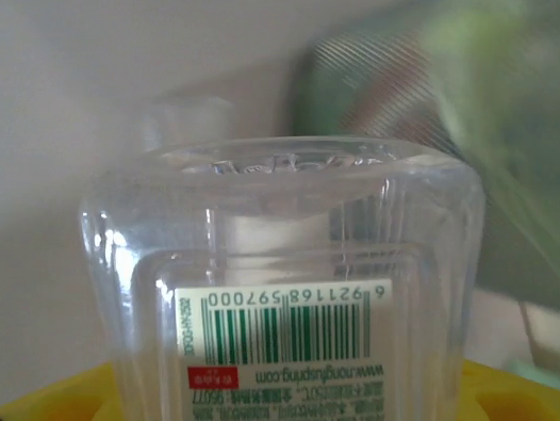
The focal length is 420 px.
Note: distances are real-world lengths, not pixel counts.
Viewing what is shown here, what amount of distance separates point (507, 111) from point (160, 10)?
0.723 feet

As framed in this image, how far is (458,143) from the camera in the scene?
206 mm

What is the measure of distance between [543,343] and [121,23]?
83.5 centimetres

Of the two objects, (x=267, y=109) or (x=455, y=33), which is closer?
(x=455, y=33)

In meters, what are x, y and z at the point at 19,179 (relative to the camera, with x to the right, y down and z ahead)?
(-0.145, -0.017, 0.235)

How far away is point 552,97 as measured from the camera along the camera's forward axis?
164 millimetres

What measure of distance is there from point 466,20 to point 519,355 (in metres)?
0.703

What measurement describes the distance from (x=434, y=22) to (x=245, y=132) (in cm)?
15.6

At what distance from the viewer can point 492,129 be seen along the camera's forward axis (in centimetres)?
18.8

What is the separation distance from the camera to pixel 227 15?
307mm

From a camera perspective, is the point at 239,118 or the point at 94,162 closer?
the point at 94,162

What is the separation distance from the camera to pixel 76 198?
254mm

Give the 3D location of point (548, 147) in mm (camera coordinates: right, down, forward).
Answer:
(110, -26, 168)

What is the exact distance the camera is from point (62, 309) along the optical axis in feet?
0.832

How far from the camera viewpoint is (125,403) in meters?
0.068

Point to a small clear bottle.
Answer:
(286, 312)

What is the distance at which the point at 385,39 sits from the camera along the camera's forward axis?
26.4 centimetres

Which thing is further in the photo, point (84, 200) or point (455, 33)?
point (84, 200)
